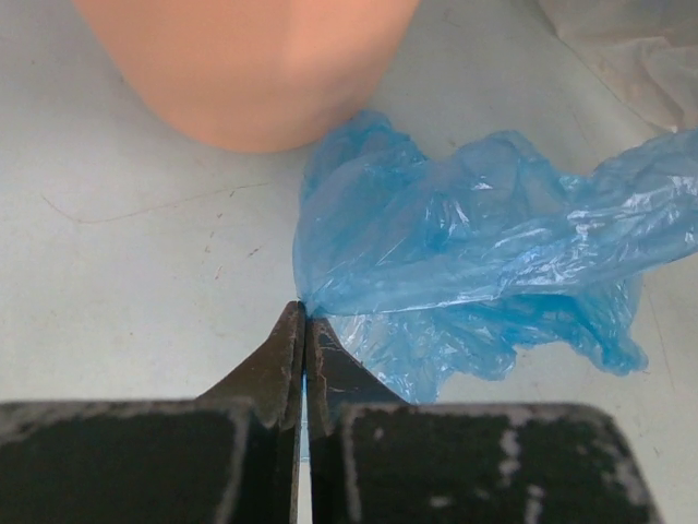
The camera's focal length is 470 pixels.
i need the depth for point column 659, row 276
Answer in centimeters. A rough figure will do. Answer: The depth is 39 cm.
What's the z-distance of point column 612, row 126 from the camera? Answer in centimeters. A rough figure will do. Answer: 41 cm from the camera.
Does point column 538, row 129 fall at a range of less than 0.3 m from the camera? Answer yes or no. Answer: no
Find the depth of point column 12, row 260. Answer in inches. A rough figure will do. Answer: About 12 in.
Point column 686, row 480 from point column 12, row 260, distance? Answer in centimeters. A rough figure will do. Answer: Straight line: 52 cm.
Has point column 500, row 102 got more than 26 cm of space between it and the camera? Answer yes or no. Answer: yes
